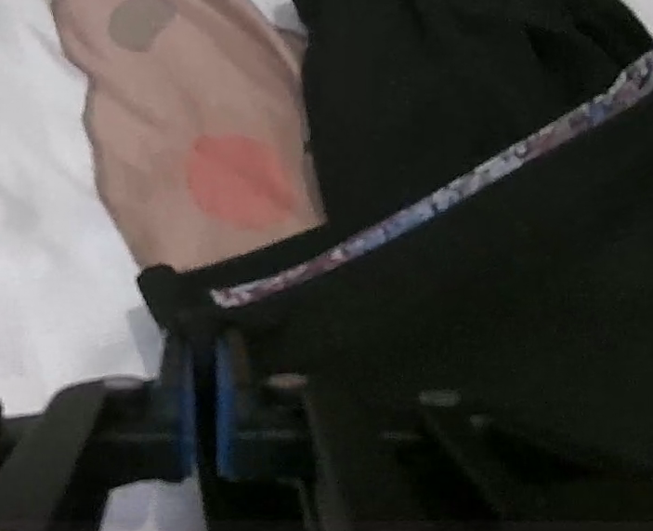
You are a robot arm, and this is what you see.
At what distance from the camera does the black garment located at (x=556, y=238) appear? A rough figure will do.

About 0.22 metres.

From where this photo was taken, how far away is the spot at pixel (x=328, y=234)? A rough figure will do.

0.21 metres.

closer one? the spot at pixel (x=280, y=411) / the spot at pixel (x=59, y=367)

I'd say the spot at pixel (x=280, y=411).

